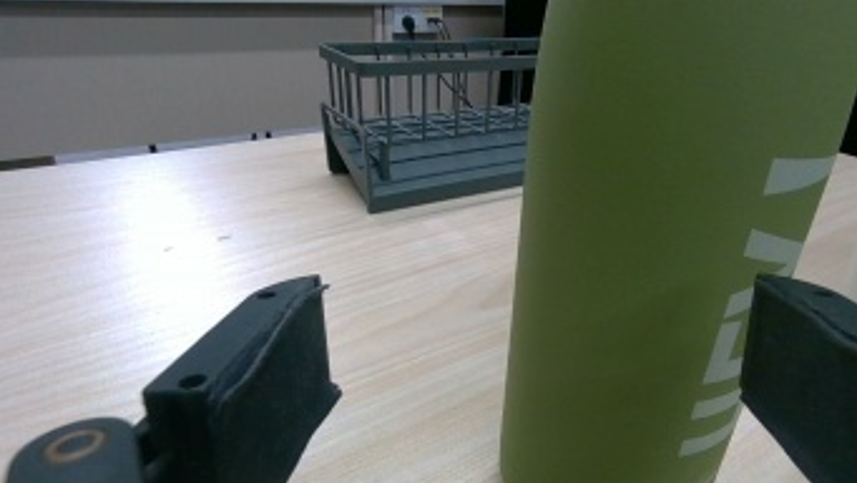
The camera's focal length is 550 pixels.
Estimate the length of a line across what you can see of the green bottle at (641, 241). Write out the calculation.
True size ≈ 6.0 cm
Opposite edges: (522, 215), (787, 274)
Apparent size = √((787 - 522)² + (274 - 215)²) = 271 px
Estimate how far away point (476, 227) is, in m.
0.383
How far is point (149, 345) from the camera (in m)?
0.248
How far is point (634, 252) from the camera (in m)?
0.112
